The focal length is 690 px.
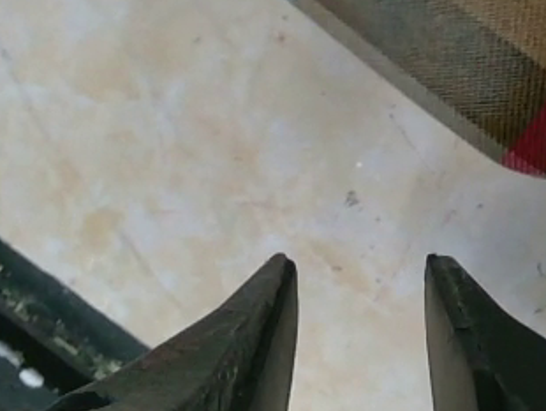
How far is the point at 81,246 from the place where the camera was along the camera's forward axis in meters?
0.26

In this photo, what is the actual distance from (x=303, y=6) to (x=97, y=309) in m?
0.16

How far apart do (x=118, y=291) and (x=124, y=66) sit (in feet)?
0.26

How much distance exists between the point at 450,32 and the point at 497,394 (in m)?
0.08

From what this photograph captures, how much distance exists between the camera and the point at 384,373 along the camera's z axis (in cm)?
20.0

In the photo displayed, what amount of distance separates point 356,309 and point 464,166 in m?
0.05

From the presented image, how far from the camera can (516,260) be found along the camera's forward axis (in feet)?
0.56

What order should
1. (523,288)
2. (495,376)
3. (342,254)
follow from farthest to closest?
1. (342,254)
2. (523,288)
3. (495,376)

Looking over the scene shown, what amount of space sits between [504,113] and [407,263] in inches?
2.69

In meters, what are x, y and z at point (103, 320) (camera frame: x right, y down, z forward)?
(-0.061, 0.042, 0.268)

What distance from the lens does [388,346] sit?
198 millimetres

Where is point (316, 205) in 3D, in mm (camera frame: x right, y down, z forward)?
(13, 0, 204)

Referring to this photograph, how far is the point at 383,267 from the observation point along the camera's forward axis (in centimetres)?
19.4

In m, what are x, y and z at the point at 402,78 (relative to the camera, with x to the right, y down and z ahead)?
(0.028, -0.027, 0.145)

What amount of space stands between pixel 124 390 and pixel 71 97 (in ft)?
0.62

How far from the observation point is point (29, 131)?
0.886 feet

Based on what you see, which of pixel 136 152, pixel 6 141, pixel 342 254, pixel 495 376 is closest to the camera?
pixel 495 376

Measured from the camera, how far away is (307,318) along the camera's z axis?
0.21 meters

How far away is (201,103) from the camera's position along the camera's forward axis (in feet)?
0.73

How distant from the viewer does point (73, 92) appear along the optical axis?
253 mm

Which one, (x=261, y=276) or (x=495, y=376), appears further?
(x=261, y=276)

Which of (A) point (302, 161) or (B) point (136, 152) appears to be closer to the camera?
(A) point (302, 161)

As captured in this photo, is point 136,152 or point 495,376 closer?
point 495,376
